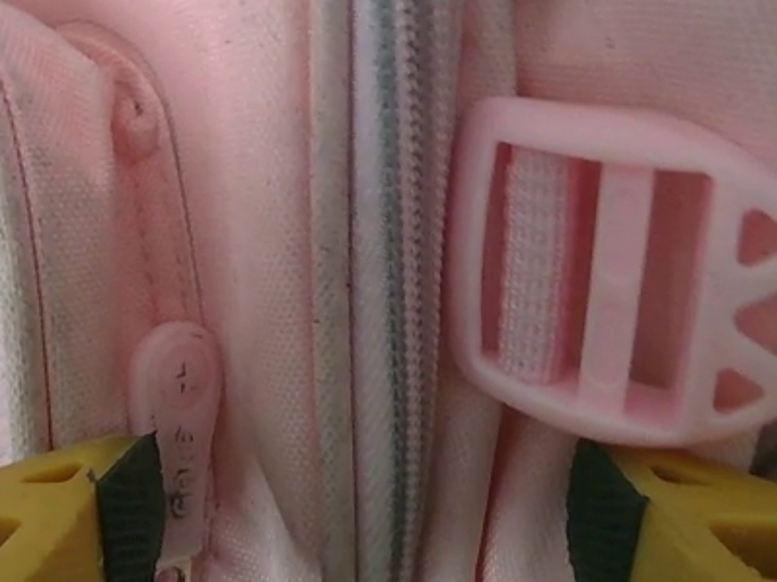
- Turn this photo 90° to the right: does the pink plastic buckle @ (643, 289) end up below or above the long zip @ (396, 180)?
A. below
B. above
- A
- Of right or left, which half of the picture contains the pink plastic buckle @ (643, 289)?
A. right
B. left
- A
